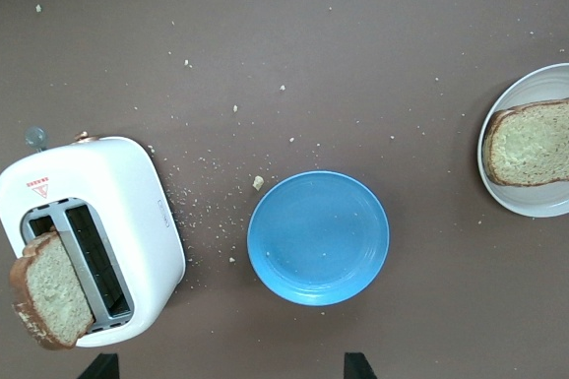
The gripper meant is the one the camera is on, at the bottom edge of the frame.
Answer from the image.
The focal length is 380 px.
Relative to where the jaws point in the wrist view, the white toaster at <126, 214> is 0.044 m up.
Laterally, the white toaster at <126, 214> lies away from the gripper tips by 0.127 m to the left.
In the gripper's forward direction, the gap from the tips to the white toaster at <126, 214> measures 0.241 m.
